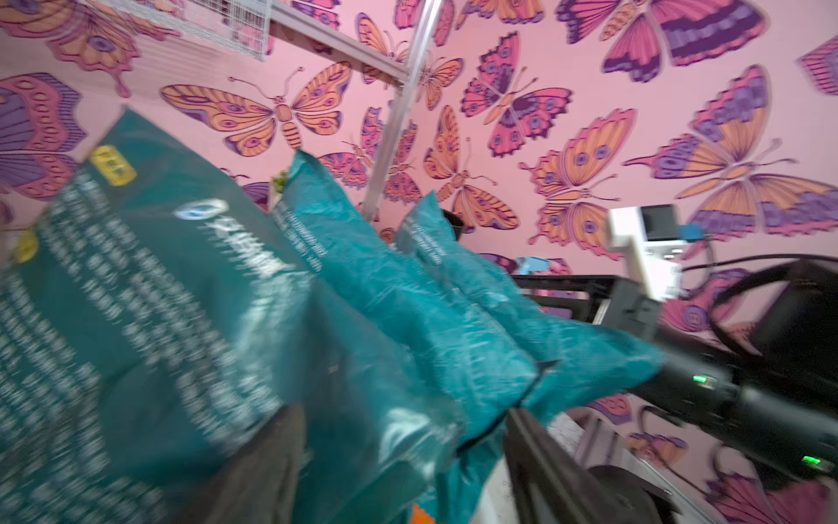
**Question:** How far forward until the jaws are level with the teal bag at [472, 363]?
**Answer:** 0.034 m forward.

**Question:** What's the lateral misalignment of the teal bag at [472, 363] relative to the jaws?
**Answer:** Something like 0.029 m right.

